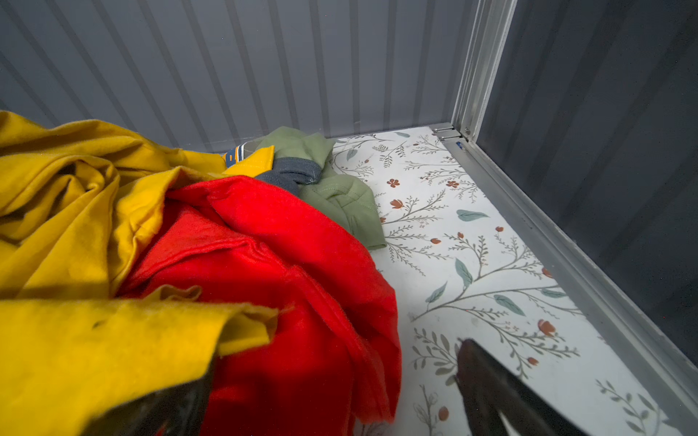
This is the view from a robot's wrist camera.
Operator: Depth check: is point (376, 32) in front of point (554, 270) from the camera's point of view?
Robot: No
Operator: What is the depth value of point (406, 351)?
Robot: 18.6 centimeters
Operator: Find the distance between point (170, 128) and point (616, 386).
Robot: 60.0 centimeters
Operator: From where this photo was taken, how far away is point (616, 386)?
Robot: 16.0 centimeters
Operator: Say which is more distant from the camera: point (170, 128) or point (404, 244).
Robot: Point (170, 128)
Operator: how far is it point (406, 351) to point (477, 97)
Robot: 41.7 centimeters
